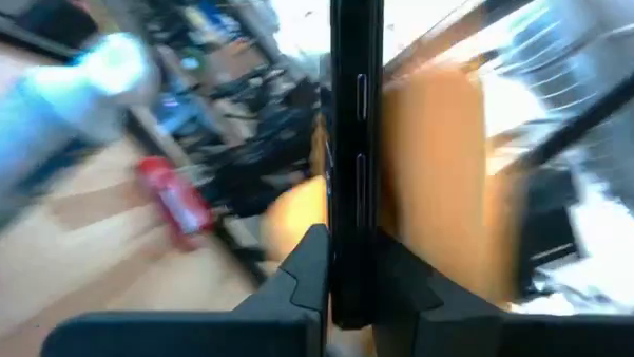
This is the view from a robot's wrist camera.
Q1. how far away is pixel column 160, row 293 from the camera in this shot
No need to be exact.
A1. 18 inches

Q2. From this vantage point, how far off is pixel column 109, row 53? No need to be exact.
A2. 9 inches

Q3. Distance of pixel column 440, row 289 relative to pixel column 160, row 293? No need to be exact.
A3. 19 inches

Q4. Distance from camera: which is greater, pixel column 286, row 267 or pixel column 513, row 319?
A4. pixel column 286, row 267

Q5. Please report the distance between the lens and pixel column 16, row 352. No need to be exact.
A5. 10 inches

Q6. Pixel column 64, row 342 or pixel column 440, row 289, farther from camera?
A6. pixel column 440, row 289

